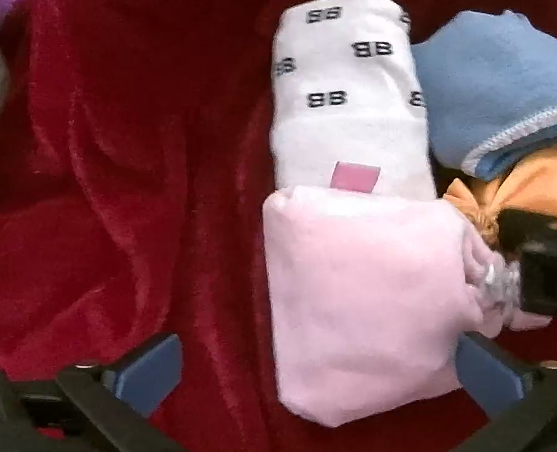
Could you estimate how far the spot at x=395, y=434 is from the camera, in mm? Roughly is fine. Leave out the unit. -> 168
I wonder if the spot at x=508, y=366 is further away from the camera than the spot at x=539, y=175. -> Nope
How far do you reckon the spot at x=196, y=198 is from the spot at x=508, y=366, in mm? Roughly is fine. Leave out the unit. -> 163
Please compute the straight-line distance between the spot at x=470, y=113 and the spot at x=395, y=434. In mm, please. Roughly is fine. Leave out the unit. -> 132
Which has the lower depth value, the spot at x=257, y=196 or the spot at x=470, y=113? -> spot at x=470, y=113
